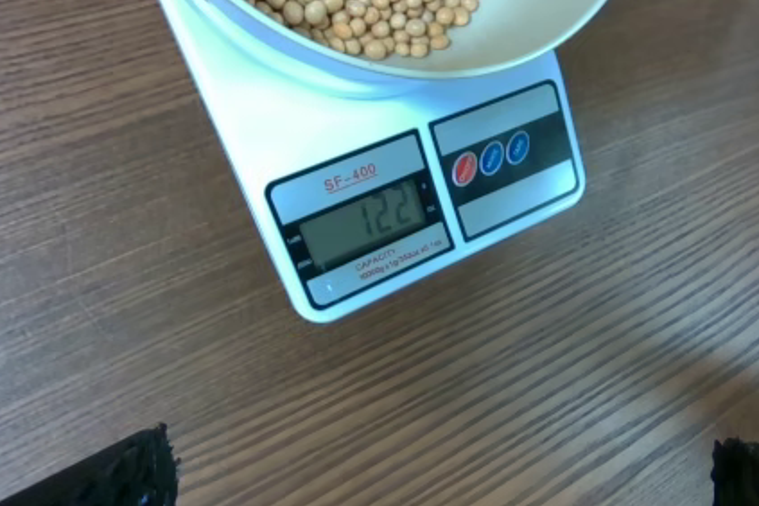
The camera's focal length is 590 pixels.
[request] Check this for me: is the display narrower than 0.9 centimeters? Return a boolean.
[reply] false
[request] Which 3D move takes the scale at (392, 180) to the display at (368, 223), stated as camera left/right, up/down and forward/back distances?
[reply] left by 1.0 centimeters, down by 1.8 centimeters and back by 0.1 centimeters
